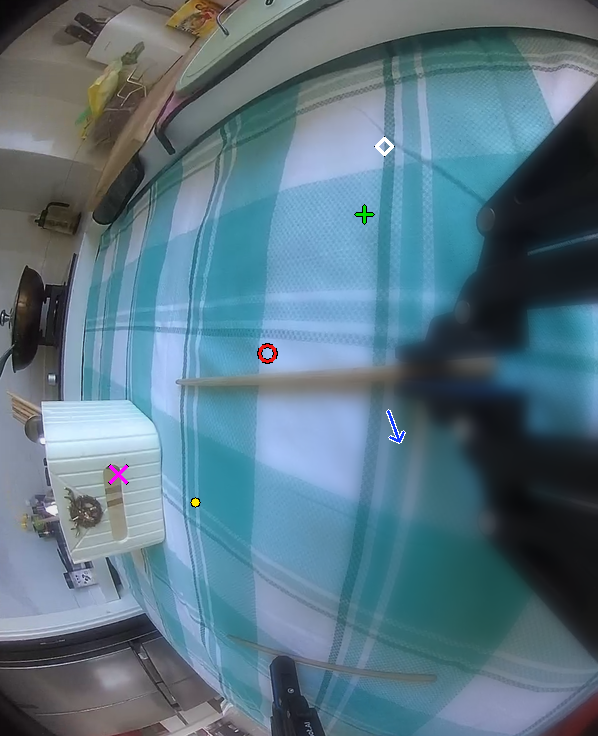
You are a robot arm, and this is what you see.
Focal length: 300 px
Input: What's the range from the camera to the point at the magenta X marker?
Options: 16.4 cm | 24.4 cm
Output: 24.4 cm
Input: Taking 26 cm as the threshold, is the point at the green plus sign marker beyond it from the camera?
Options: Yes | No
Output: No
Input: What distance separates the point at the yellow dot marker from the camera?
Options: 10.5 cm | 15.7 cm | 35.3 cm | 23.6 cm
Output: 23.6 cm
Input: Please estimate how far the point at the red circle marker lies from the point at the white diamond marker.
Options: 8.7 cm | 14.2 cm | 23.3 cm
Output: 14.2 cm
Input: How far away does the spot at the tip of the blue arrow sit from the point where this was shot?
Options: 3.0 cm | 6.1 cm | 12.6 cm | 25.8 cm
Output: 12.6 cm
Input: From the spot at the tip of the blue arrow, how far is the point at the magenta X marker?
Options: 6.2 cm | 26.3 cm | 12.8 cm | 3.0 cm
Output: 26.3 cm
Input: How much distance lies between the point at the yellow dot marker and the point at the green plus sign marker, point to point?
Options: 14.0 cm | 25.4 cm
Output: 25.4 cm
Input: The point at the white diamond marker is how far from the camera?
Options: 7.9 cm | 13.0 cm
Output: 13.0 cm
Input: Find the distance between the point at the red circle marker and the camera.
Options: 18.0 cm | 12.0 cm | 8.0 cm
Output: 18.0 cm
